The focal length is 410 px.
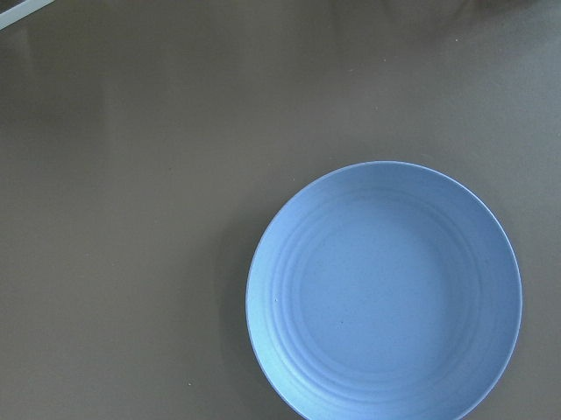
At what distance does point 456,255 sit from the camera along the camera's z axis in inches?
13.82

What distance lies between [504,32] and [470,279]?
0.224m

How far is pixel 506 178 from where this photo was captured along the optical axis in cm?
36.2

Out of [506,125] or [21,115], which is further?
[506,125]

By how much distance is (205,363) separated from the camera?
34.4 cm

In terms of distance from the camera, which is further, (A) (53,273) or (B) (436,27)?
(B) (436,27)

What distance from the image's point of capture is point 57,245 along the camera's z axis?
340 millimetres

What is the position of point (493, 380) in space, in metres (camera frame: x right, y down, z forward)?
(0.175, 0.139, 0.335)

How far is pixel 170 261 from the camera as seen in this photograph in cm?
34.5

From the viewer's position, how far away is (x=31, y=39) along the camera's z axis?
1.127ft

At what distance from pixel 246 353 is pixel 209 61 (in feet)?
0.826

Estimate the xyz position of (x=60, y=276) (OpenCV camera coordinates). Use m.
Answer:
(-0.184, 0.053, 0.339)

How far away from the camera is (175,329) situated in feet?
1.125

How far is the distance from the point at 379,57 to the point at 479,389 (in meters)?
0.295

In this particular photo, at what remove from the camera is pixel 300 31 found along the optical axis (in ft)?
1.168

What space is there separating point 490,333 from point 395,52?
25.6cm

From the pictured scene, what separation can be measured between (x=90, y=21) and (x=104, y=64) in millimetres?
39

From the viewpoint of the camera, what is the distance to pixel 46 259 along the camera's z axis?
0.339m

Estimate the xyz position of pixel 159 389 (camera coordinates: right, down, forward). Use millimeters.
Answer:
(-101, 149, 340)

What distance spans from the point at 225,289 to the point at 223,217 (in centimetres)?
6.1
